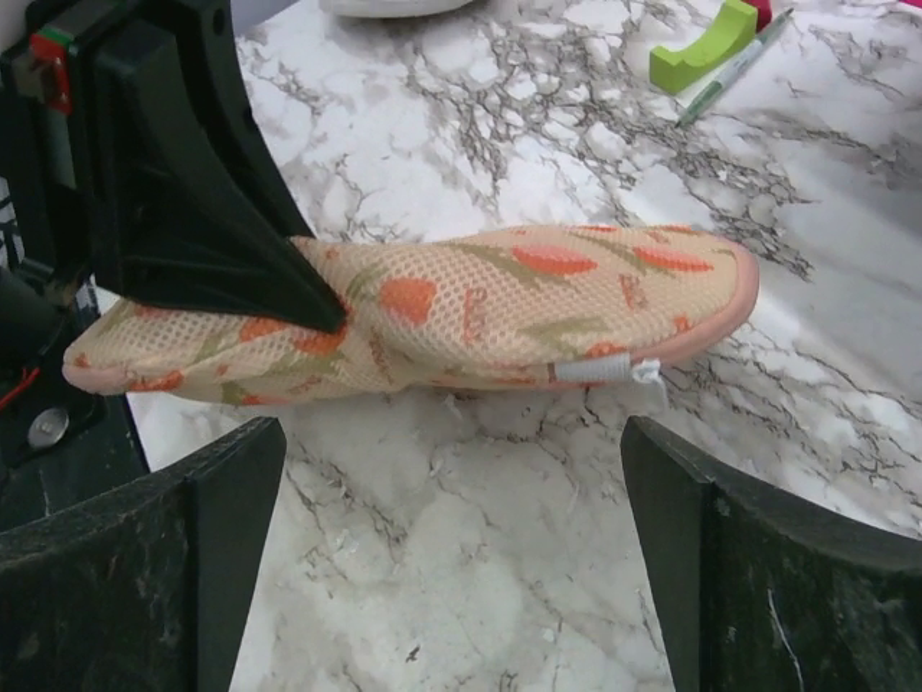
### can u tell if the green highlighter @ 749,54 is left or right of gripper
Right.

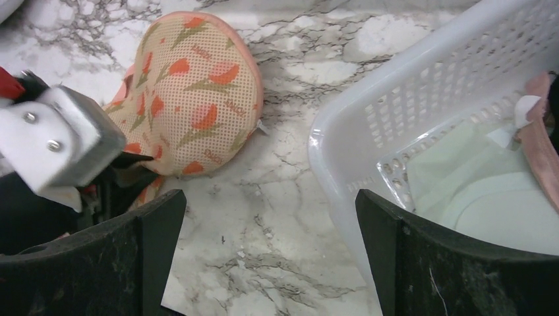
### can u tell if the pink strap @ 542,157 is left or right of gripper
Right.

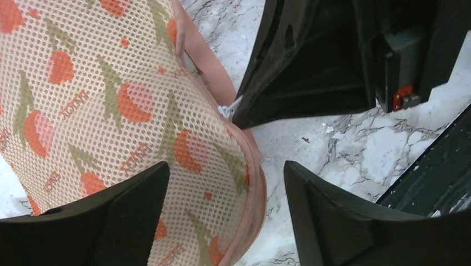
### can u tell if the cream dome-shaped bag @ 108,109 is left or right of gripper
Left.

